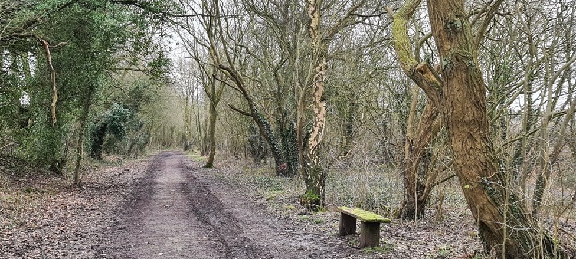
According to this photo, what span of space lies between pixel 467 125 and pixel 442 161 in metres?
2.59

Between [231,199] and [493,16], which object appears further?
[231,199]

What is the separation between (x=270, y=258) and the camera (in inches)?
266

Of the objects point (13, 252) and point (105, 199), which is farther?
point (105, 199)

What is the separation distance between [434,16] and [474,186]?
2.28 m

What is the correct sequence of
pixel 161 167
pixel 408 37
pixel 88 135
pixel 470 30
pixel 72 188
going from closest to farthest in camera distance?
1. pixel 470 30
2. pixel 408 37
3. pixel 72 188
4. pixel 88 135
5. pixel 161 167

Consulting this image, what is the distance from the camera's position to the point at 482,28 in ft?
22.9

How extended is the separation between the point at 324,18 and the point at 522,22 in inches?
334

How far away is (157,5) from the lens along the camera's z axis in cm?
1402

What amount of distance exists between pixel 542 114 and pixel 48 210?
10777 mm

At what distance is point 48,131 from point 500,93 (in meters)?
12.6

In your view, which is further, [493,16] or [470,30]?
[493,16]

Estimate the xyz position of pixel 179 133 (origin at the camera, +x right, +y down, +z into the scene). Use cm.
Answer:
(-1453, 56, 5865)

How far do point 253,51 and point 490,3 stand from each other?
14.0m

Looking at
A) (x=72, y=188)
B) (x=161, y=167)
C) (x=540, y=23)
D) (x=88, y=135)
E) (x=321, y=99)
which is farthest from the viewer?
(x=161, y=167)

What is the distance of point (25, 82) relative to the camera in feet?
43.3

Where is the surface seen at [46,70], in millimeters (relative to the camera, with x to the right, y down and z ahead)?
(-7147, -1748, 12704)

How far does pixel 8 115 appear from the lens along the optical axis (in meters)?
13.4

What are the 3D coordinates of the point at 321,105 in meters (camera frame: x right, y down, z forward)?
(0.83, -0.59, 11.37)

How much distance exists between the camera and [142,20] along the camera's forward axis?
1385 centimetres

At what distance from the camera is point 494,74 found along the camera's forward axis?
1000 centimetres

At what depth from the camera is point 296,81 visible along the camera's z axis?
47.5 feet

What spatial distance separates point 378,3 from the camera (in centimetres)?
1444
